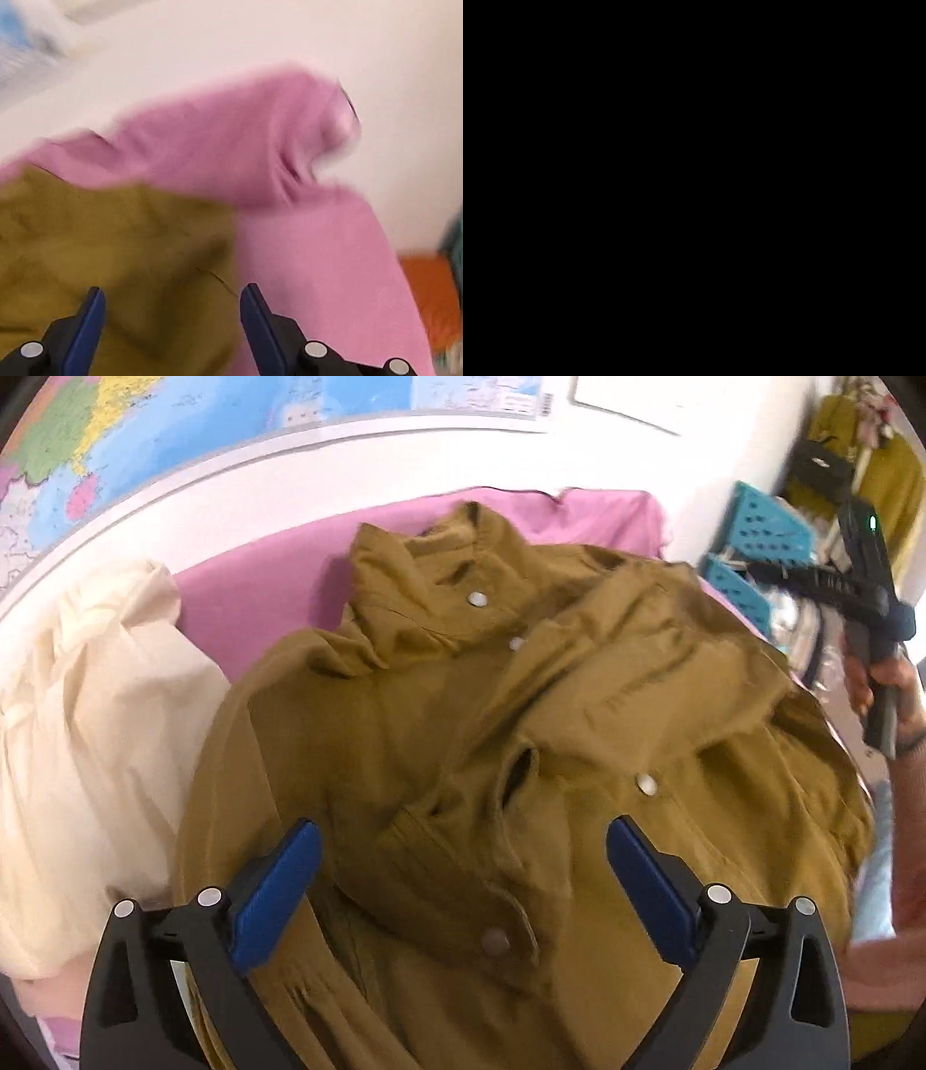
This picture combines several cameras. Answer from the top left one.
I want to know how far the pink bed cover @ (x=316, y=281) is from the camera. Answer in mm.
About 205 mm.
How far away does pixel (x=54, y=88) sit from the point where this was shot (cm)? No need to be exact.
It's 25 cm away.
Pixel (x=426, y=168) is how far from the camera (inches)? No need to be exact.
About 15 in.
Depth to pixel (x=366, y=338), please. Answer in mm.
166 mm from the camera.
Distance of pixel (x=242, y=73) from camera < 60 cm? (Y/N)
Y
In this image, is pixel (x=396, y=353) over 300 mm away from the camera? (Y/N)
N
